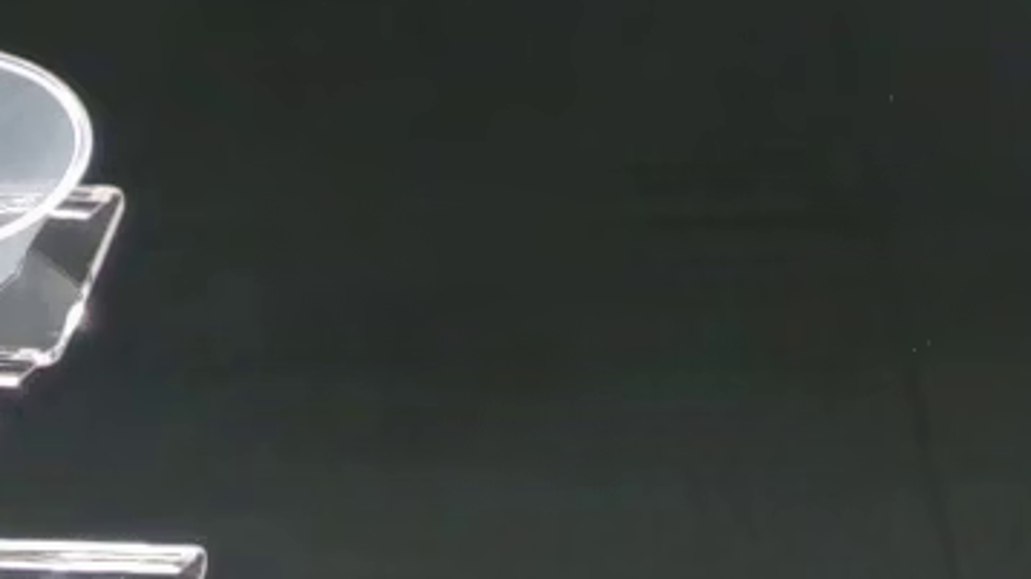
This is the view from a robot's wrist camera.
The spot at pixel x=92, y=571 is 0.0 centimetres above the tabletop.
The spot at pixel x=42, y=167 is 19.7 centimetres above the tabletop.
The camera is 49.6 centimetres above the tabletop.
